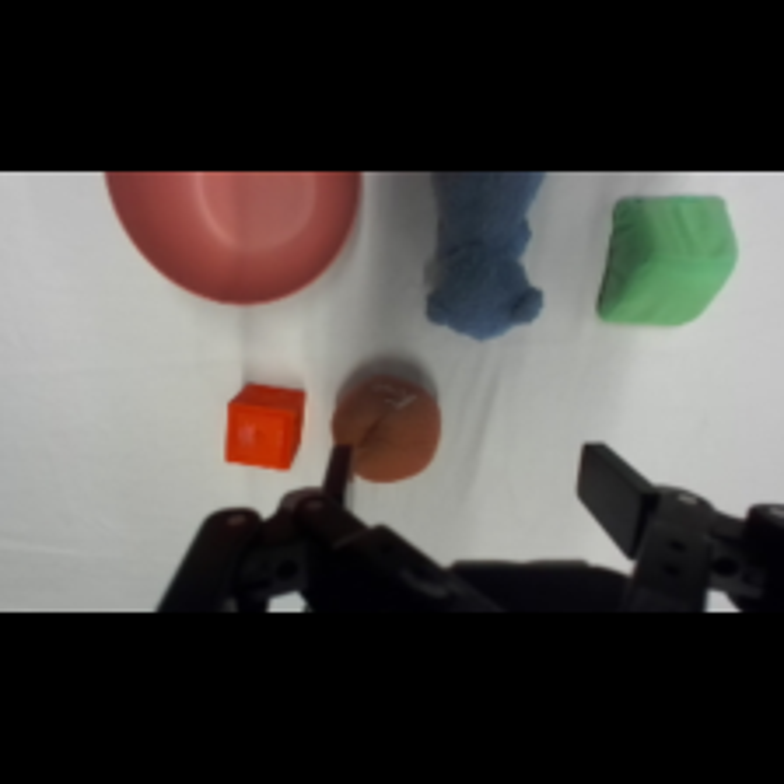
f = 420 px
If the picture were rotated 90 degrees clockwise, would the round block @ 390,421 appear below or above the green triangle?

Above

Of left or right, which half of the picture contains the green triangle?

Right

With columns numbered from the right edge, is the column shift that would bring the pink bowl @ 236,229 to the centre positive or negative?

Negative

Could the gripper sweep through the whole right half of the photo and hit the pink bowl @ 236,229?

No

